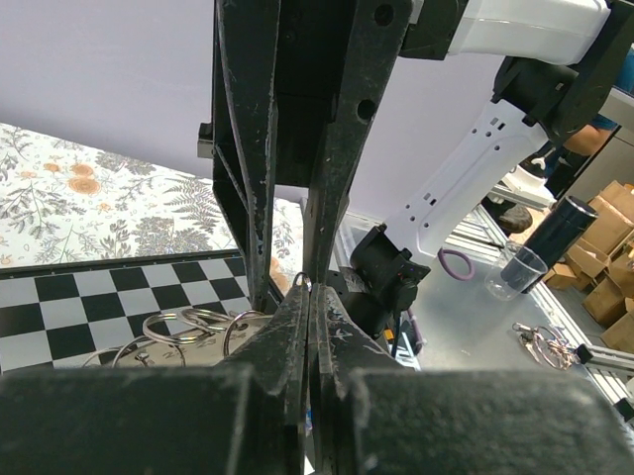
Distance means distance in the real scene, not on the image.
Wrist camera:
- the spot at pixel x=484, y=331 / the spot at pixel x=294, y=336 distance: 70 centimeters
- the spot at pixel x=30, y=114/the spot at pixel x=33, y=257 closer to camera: the spot at pixel x=33, y=257
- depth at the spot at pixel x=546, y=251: 82 centimeters
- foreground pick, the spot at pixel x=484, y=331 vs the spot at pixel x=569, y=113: the spot at pixel x=569, y=113
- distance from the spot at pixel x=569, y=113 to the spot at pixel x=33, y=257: 58 centimeters
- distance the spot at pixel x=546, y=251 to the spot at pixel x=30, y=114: 93 centimeters
